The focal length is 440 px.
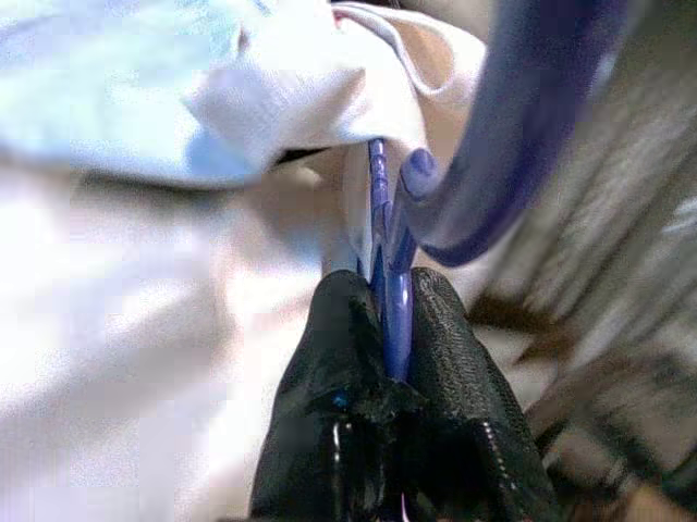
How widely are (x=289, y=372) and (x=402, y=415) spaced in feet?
0.062

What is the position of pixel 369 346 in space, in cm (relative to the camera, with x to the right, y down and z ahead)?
(0.3, 1.3, 6.6)

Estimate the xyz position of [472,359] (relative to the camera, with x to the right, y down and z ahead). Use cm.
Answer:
(1.7, 1.5, 6.2)

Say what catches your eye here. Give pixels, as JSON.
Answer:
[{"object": "curved blue plastic hanger", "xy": [479, 143]}]

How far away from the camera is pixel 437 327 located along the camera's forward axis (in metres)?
0.068

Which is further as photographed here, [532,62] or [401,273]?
[401,273]

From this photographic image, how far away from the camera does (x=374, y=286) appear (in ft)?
0.243

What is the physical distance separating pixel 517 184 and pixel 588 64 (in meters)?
0.015

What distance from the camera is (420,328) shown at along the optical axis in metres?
0.069

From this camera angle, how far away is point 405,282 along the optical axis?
0.072 metres

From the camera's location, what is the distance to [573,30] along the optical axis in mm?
44

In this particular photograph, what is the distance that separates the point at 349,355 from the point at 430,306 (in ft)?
0.057

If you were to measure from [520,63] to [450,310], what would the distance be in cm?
3.8

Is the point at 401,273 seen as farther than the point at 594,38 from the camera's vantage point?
Yes

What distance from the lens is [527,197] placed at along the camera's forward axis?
0.053 meters

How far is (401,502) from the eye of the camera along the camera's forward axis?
0.201 feet

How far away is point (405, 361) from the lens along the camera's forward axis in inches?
2.67
